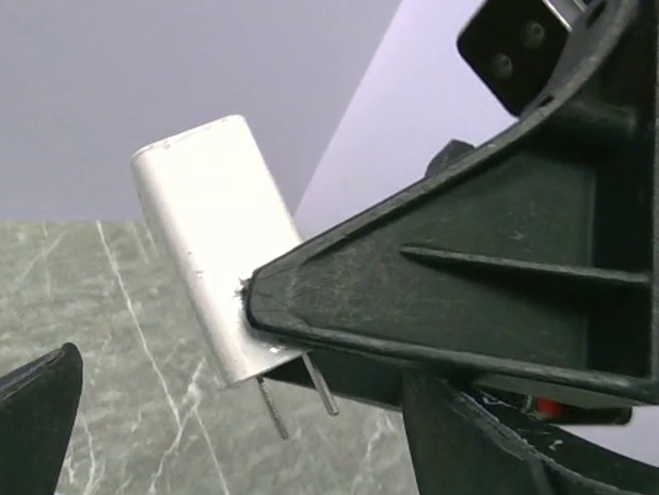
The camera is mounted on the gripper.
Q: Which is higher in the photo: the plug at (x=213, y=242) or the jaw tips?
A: The plug at (x=213, y=242)
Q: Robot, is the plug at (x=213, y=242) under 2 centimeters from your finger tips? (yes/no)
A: No
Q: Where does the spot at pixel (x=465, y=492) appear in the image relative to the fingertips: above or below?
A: Below
